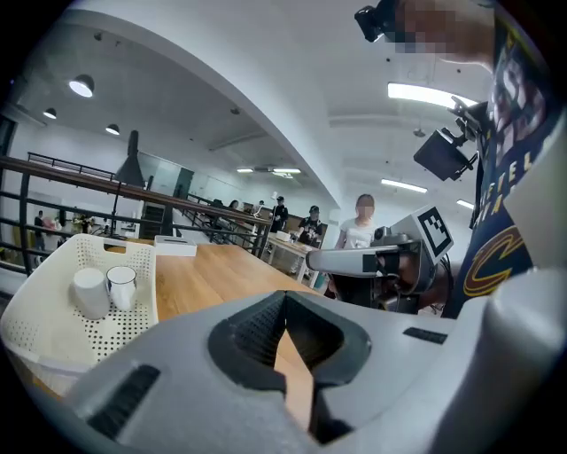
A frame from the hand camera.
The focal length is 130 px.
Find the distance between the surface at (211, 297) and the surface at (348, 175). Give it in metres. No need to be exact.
5.0 meters
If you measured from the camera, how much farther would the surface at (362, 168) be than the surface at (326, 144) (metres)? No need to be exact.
0.9 meters
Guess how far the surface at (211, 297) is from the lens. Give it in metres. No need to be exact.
0.4 meters
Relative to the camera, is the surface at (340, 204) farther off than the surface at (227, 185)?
No
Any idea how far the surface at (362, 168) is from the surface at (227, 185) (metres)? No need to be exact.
5.6 meters
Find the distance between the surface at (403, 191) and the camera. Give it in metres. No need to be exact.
3.6 meters
